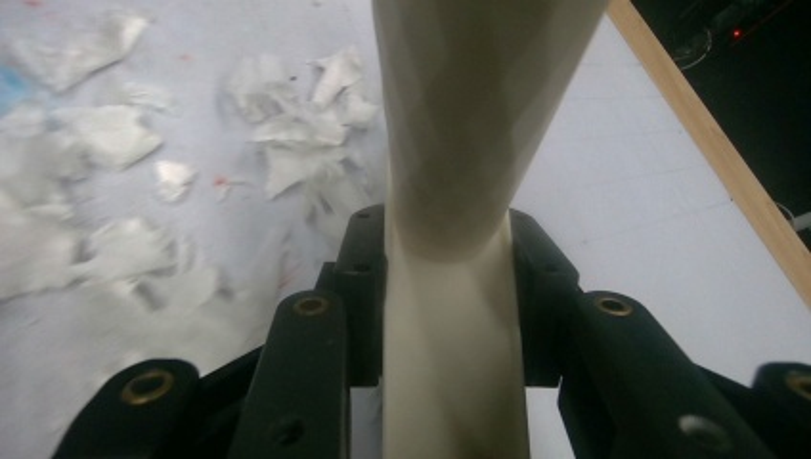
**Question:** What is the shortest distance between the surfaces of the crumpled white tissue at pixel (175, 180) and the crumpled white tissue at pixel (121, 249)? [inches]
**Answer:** 0.4 inches

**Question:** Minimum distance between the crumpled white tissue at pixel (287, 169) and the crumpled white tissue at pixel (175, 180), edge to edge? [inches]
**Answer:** 1.0 inches

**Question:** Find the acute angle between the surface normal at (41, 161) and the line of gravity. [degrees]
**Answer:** 3 degrees

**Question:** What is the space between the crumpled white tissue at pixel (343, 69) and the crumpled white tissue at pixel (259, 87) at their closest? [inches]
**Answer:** 0.3 inches

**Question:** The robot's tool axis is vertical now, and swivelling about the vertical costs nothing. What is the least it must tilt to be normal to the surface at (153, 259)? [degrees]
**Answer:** 0 degrees

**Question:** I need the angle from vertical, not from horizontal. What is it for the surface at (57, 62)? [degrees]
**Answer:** 89 degrees

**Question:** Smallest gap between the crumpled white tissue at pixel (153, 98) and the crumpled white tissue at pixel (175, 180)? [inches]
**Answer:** 0.9 inches

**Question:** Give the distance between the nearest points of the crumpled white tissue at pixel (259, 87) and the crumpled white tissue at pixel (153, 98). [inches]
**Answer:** 0.8 inches

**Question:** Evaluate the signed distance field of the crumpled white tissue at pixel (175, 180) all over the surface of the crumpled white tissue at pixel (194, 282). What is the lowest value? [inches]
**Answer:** 0.6 inches

